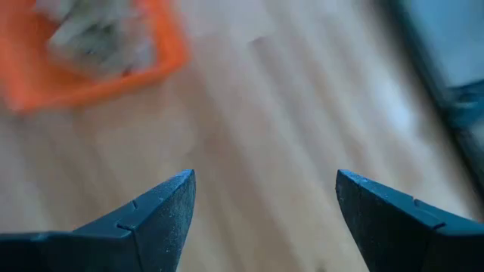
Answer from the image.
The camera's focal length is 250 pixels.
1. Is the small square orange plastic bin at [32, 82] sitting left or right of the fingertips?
left
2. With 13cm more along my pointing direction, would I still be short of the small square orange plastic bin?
no
